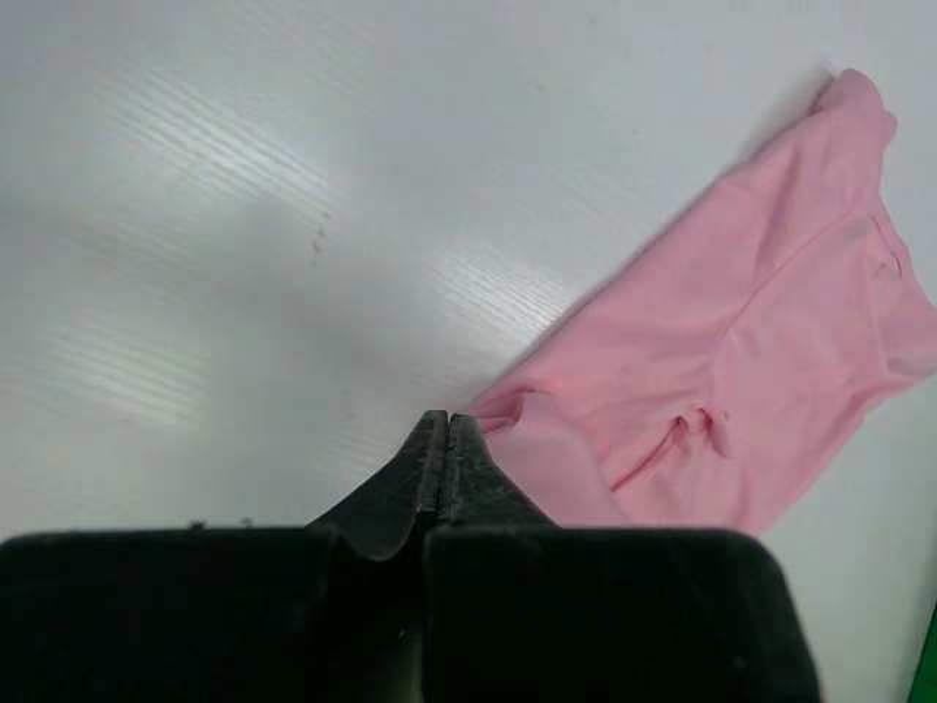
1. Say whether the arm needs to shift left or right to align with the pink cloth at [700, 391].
The pink cloth lies to the gripper's right.
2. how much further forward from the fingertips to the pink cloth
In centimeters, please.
The pink cloth lies ahead of the gripper tips, along the gripper axis, by 12.5 cm.
